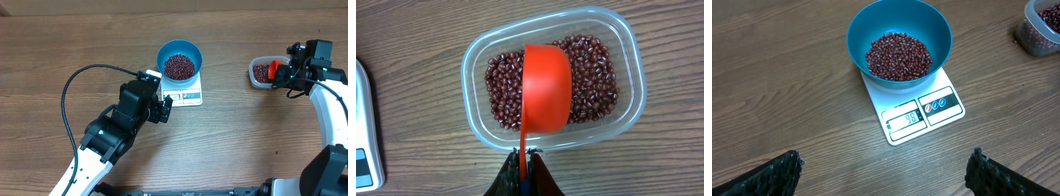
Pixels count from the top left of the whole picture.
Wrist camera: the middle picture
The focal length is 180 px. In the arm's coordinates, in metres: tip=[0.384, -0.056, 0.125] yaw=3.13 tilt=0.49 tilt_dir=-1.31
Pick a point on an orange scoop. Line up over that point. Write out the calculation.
Orange scoop: at (546, 89)
Going straight down, the gripper lands at: (538, 139)
Error right in the image ≈ 0.010 m
Error up in the image ≈ 0.039 m
Image right, in the arm's axes = (cos(yaw), sin(yaw)) = (cos(3.13), sin(3.13)) = (-1.000, 0.012)
Image up, in the arm's axes = (-sin(yaw), cos(yaw)) = (-0.012, -1.000)
Move = error right × image right + error up × image up = 0.010 × (-1.000, 0.012) + 0.039 × (-0.012, -1.000) = (-0.010, -0.039) m
Target = tip + move = (0.384, -0.056) + (-0.010, -0.039) = (0.374, -0.095) m
Length of the move = √((-0.010)² + (-0.039)²) = 0.040 m
Already lined up (within 0.02 m)? 0.040 ≥ 0.02, so no
